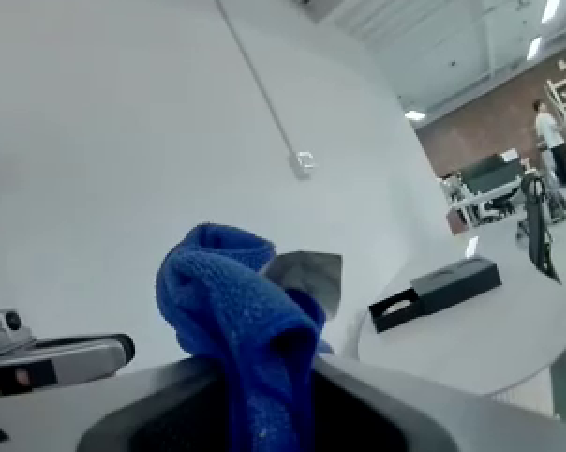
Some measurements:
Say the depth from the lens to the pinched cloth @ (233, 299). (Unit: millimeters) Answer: 88 mm
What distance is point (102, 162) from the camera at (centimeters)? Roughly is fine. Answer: 52 cm
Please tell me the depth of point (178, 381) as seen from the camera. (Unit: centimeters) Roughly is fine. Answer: 8 cm
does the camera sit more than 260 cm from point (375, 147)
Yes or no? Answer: No
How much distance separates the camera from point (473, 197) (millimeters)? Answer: 3604 mm
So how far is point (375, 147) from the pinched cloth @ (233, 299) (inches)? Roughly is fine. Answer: 66 in
